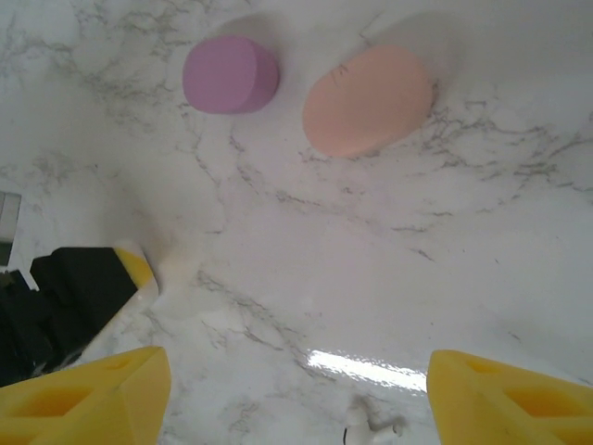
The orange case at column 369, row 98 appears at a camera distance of 15.6 centimeters.
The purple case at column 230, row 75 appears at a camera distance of 19.9 centimeters.
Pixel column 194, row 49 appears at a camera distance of 21.2 centimeters.
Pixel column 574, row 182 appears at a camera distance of 14.0 centimeters.
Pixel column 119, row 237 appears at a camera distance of 32.6 centimeters.
